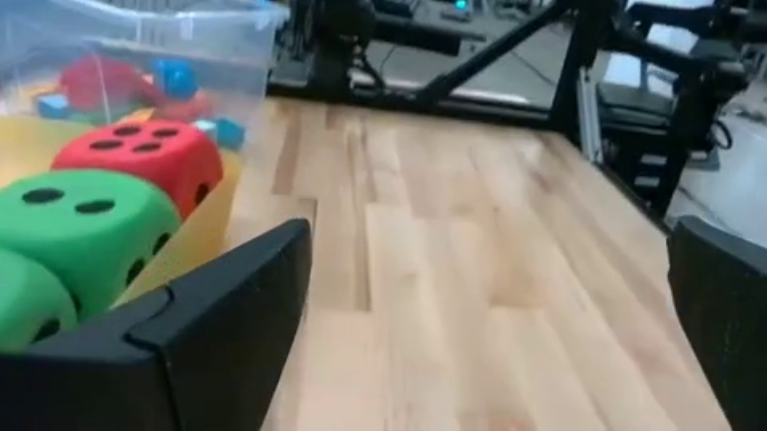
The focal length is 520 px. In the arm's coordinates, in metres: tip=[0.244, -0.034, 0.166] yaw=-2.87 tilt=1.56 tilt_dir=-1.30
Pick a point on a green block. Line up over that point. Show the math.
Green block: at (88, 221)
Going straight down, the gripper lands: below the image
Gap right in the image ≈ -0.166 m
Gap up in the image ≈ 0.123 m
Image right, in the arm's axes = (cos(yaw), sin(yaw)) = (cos(-2.87), sin(-2.87)) = (-0.963, -0.268)
Image up, in the arm's axes = (-sin(yaw), cos(yaw)) = (0.268, -0.963)
Move = gap right * image right + gap up * image up = -0.166 * (-0.963, -0.268) + 0.123 * (0.268, -0.963) = (0.193, -0.074) m
Goal = tip + move = (0.244, -0.034) + (0.193, -0.074) = (0.437, -0.108) m
Distance to move = sqrt(0.193^2 + (-0.074)^2) = 0.207 m
Already lined up (within 0.02 m)? 0.207 >= 0.02, so no
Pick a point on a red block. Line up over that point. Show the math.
Red block: at (159, 151)
Going straight down, the gripper lands: below the image
Gap right in the image ≈ -0.172 m
Gap up in the image ≈ 0.200 m
Image right, in the arm's axes = (cos(yaw), sin(yaw)) = (cos(-2.87), sin(-2.87)) = (-0.963, -0.268)
Image up, in the arm's axes = (-sin(yaw), cos(yaw)) = (0.268, -0.963)
Move = gap right * image right + gap up * image up = -0.172 * (-0.963, -0.268) + 0.200 * (0.268, -0.963) = (0.219, -0.147) m
Goal = tip + move = (0.244, -0.034) + (0.219, -0.147) = (0.463, -0.181) m
Distance to move = sqrt(0.219^2 + (-0.147)^2) = 0.264 m
Already lined up (within 0.02 m)? 0.264 >= 0.02, so no
